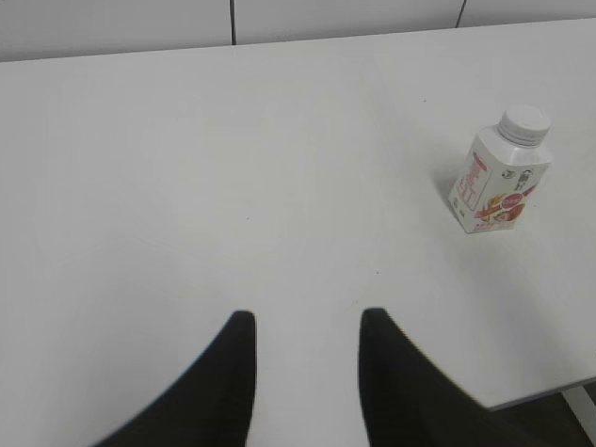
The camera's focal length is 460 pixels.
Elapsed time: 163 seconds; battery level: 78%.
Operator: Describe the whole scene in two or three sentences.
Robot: The view looks down on a mostly empty white surface. A small, boxy container with a white cap and a red and yellow pattern stands near the right side. Two dark gripper fingers reach in from the bottom edge.
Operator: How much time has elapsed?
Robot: 163 seconds
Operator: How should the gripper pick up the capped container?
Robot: Grip its sides gently, keeping it upright.
Operator: Distance of the bottle at [497, 181] relative to the cap at [523, 125]?
Robot: about 43 millimeters
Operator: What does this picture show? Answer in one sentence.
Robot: A small container with a white cap and a colourful label stands on a plain white surface, with two dark gripper fingers in the foreground.
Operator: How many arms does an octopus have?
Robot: Eight
